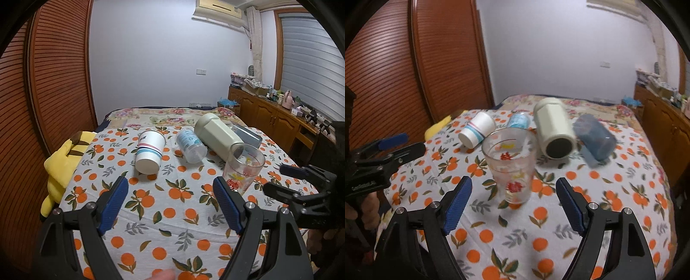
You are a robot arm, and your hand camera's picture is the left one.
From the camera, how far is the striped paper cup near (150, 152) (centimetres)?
26.6

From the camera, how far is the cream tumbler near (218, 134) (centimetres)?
31.7

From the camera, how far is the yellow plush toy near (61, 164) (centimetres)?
35.9

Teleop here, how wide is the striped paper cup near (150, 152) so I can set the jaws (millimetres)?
55

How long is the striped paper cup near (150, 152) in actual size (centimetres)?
10.3

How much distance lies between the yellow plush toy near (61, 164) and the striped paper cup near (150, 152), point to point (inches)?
14.6

